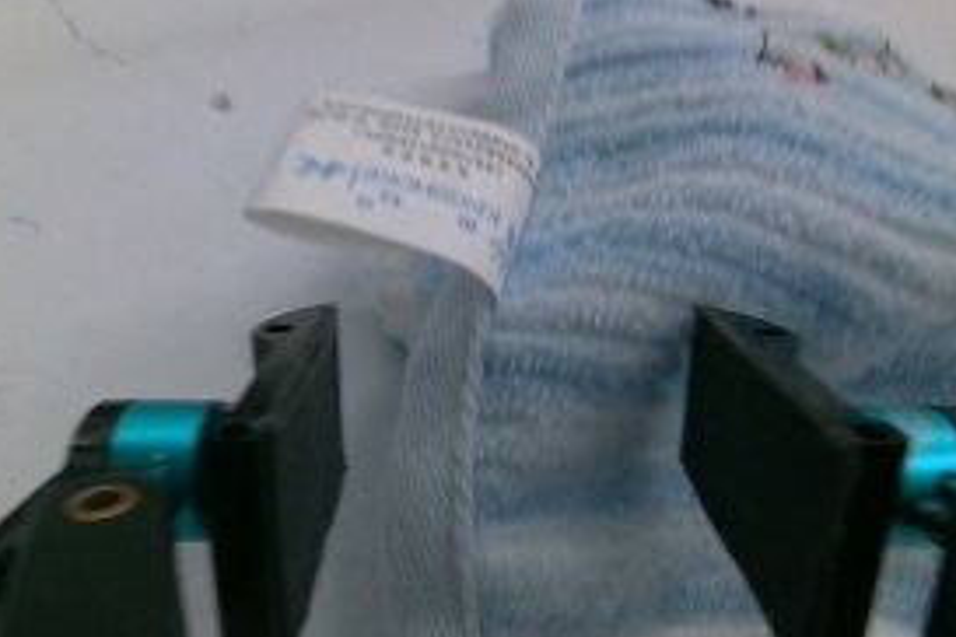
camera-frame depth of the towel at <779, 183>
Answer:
10.2 cm
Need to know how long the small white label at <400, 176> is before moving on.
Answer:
3.4 cm
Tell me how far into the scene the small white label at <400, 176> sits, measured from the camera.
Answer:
10.3 cm
